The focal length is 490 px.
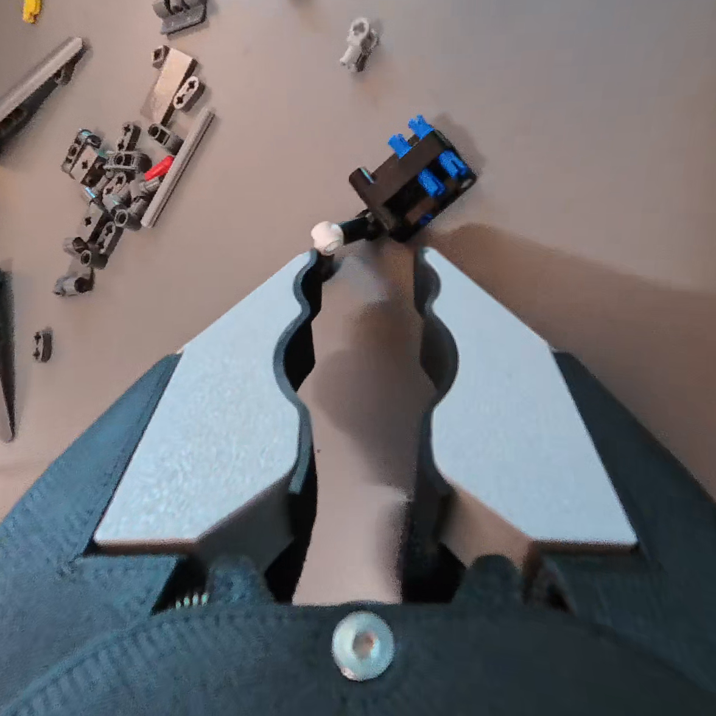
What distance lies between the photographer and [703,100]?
0.121 metres

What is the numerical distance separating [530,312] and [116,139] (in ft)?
0.658

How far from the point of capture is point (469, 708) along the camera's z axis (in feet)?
0.159

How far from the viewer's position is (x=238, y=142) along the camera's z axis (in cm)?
18.8

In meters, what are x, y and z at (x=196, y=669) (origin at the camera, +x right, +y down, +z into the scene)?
(-0.015, 0.029, 0.052)

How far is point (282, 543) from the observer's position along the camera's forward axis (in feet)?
0.257

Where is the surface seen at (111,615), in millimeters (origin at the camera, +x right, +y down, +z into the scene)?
(-27, 28, 59)

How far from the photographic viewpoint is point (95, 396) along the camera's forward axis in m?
0.218

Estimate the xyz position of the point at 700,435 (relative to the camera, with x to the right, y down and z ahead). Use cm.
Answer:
(8.5, 1.8, 12.3)

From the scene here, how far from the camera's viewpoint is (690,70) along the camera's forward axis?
12.2 centimetres

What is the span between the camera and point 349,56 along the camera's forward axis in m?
0.159

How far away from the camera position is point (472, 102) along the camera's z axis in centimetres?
14.7

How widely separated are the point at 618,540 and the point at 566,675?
21 millimetres

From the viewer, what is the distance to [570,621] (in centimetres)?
5.4

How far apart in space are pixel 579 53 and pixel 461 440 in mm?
127
